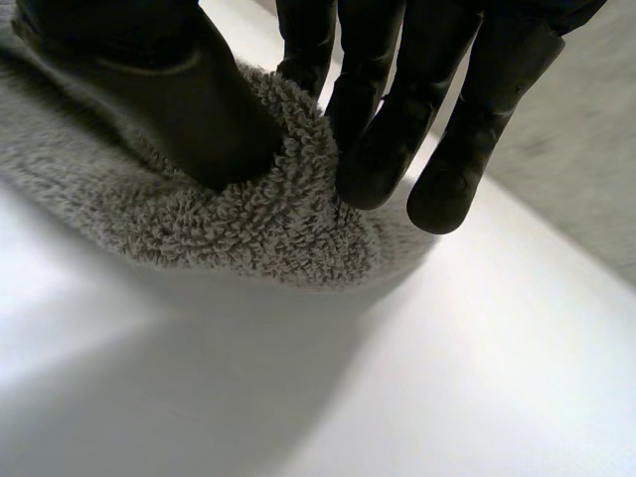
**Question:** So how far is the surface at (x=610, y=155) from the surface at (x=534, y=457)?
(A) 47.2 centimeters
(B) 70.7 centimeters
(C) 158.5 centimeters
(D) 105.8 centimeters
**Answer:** A

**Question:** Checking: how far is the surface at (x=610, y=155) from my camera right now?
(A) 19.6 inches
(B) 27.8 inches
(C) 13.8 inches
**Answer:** A

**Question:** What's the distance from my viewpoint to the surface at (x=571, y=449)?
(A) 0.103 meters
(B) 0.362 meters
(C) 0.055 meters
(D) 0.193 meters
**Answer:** D

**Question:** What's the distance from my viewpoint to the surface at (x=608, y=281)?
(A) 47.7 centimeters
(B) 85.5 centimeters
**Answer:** A

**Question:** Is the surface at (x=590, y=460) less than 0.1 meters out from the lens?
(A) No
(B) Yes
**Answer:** A

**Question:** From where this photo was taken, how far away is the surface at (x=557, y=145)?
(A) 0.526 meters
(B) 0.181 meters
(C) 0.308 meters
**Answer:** A

